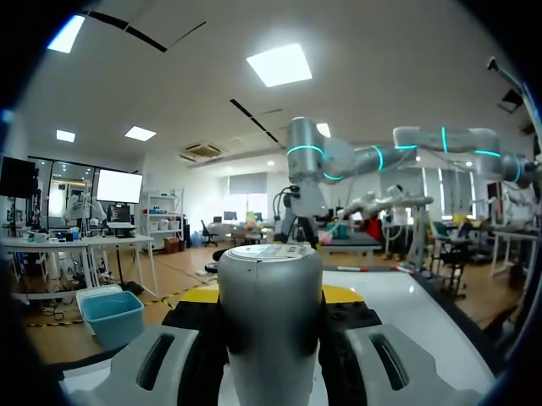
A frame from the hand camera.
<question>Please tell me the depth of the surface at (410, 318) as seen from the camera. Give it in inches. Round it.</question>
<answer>11 in.</answer>
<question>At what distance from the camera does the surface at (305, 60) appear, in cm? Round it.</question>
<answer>139 cm.</answer>
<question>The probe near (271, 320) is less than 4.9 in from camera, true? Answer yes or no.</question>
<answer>Yes.</answer>
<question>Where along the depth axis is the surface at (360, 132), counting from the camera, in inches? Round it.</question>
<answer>120 in.</answer>
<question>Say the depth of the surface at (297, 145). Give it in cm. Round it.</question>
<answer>45 cm.</answer>
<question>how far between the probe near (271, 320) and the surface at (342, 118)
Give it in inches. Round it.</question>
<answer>128 in.</answer>
